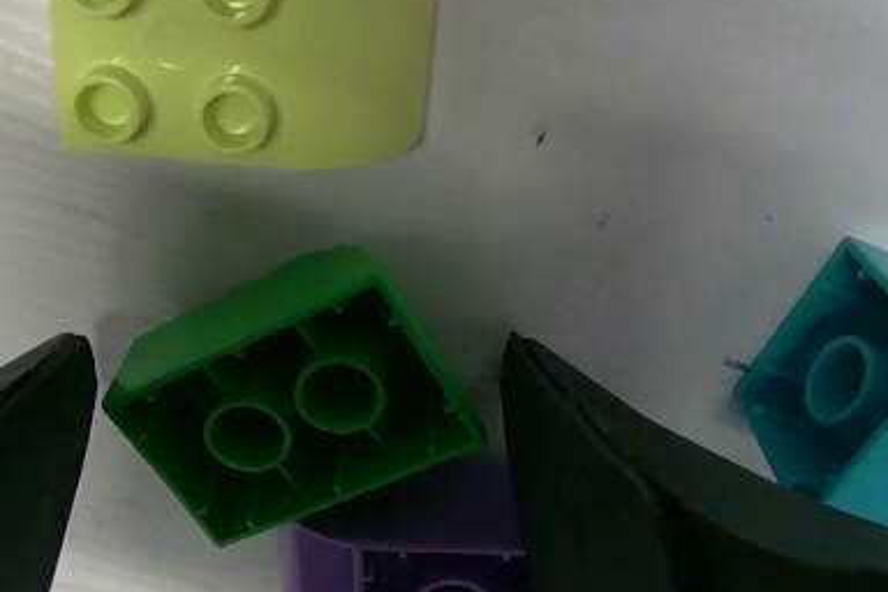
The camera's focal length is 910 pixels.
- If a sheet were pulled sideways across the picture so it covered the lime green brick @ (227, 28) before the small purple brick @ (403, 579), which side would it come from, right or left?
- Left.
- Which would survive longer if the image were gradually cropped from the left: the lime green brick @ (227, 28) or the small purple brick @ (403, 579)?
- The small purple brick.
